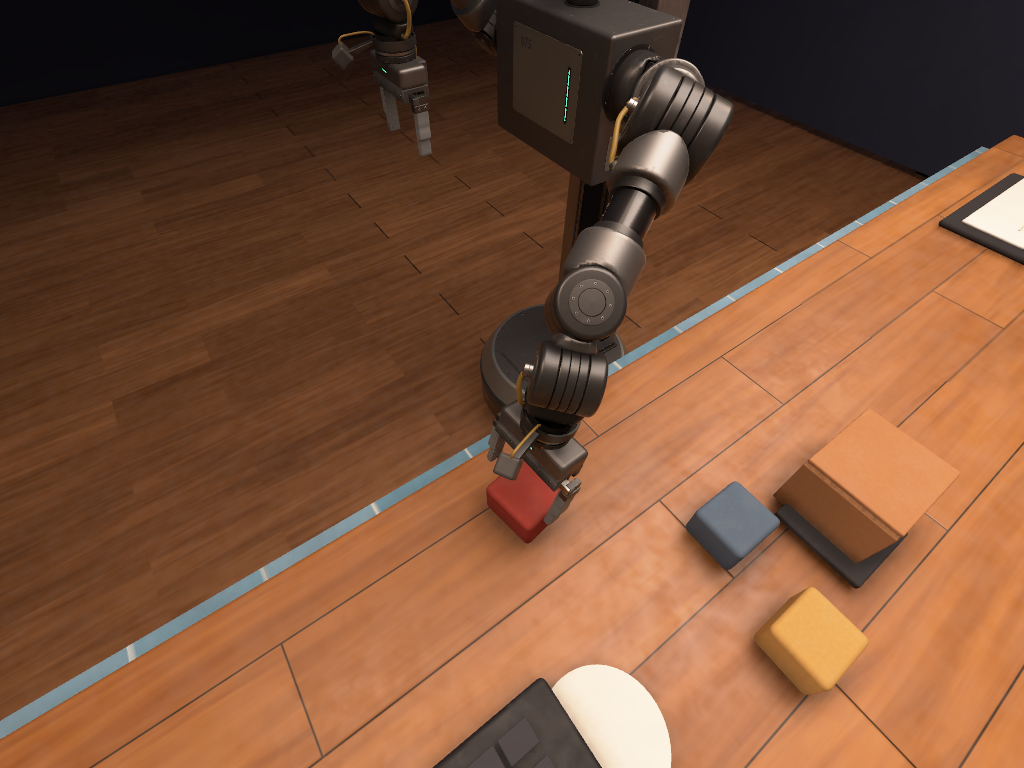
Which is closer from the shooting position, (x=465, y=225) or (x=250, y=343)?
(x=250, y=343)

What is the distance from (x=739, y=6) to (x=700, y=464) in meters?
4.014

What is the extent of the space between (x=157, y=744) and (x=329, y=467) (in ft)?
3.894

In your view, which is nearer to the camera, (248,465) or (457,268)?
(248,465)

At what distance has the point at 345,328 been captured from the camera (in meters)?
2.123

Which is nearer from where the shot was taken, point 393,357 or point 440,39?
point 393,357

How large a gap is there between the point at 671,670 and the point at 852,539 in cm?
30.0

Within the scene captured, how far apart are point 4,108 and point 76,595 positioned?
4.149 meters

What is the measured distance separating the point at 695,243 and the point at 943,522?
2.096 meters

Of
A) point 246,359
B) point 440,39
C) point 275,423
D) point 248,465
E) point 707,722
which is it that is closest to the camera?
point 707,722

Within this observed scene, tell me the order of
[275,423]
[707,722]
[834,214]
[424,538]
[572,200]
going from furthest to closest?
1. [834,214]
2. [275,423]
3. [572,200]
4. [424,538]
5. [707,722]

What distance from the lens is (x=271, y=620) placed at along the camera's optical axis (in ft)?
2.029

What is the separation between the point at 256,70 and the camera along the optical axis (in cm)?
399.2

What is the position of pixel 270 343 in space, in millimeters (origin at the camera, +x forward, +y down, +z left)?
(2062, -176, 1048)

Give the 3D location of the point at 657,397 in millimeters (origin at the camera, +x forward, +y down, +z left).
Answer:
(850, 24, -260)

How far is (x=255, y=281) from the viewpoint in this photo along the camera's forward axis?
231.6 cm

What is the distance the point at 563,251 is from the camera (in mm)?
1523

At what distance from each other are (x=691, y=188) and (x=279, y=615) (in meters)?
3.052

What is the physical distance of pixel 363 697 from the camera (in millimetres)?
567

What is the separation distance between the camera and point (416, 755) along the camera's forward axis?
0.534 metres

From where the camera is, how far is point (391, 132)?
331.2 cm

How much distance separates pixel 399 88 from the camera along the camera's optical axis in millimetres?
757

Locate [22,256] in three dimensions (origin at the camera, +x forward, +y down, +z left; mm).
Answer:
(2419, -649, 2491)
